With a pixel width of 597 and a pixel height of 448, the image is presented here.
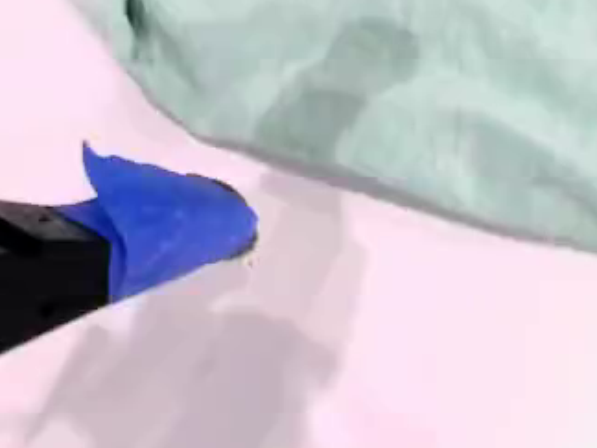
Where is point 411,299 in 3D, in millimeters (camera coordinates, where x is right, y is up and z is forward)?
(21, -15, 143)

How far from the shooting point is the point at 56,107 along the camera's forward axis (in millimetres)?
204

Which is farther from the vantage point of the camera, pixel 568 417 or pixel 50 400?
pixel 50 400

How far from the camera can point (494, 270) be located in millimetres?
138

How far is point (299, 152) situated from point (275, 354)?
0.046m

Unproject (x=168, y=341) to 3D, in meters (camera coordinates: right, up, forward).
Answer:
(-0.027, -0.027, 0.164)

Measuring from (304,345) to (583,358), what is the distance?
0.050 metres

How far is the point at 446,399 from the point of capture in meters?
0.135

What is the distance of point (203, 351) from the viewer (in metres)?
0.160

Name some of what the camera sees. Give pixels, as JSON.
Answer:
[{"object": "cloth", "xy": [586, 34]}]

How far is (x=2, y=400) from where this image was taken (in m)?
0.179

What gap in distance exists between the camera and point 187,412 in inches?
6.20

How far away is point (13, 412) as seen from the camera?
0.177 m

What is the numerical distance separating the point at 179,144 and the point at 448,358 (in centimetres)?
8.3

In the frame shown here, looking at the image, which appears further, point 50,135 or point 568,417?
point 50,135

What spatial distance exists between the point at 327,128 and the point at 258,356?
0.171ft

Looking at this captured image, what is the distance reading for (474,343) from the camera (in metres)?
0.136

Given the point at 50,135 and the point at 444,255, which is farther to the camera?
the point at 50,135
